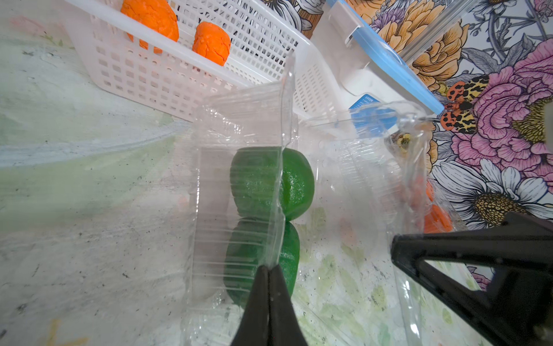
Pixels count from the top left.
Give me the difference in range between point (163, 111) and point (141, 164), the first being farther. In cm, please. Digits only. 4.2
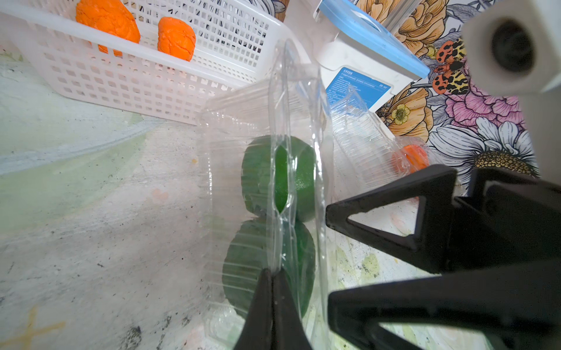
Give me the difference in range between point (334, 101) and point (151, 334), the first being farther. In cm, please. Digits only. 30.5
